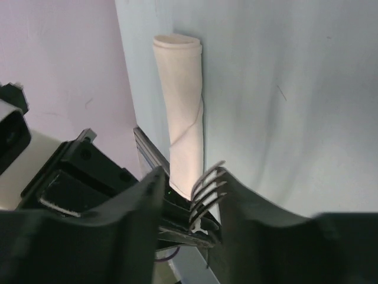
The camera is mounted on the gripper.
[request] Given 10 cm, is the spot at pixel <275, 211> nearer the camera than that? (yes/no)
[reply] yes
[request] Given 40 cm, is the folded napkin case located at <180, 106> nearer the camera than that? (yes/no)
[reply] yes
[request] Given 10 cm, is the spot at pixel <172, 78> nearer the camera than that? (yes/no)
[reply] no
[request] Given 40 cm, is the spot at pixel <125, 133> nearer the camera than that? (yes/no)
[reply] no
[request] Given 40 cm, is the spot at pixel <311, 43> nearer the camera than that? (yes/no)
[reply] yes
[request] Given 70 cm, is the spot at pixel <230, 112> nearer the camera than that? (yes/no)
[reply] yes
